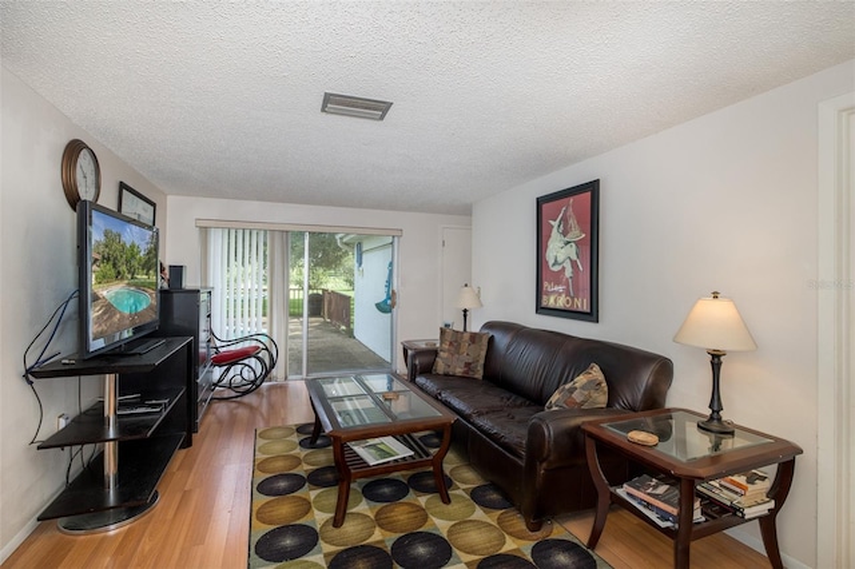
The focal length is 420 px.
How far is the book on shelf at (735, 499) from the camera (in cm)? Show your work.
Opposite edges: (696, 487), (773, 508)
Physical size ≈ 34.7 cm
Size in the image = √((773 - 696)² + (508 - 487)²) = 80 px
Distance from the camera = focal length × physical size / size in the image = 420 × 34.7 / 80 = 182.2 cm
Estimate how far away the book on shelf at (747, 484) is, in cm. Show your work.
Opposite edges: (719, 484), (771, 479)
Physical size ≈ 23.0 cm
Size in the image = √((771 - 719)² + (484 - 479)²) = 52 px
Distance from the camera = focal length × physical size / size in the image = 420 × 23.0 / 52 = 185.8 cm
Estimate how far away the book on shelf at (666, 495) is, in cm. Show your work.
Opposite edges: (631, 480), (697, 511)
Physical size ≈ 33.2 cm
Size in the image = √((697 - 631)² + (511 - 480)²) = 73 px
Distance from the camera = focal length × physical size / size in the image = 420 × 33.2 / 73 = 191.0 cm
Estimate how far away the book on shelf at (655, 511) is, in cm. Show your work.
Opposite edges: (614, 492), (703, 515)
Physical size ≈ 40.0 cm
Size in the image = √((703 - 614)² + (515 - 492)²) = 92 px
Distance from the camera = focal length × physical size / size in the image = 420 × 40.0 / 92 = 182.6 cm
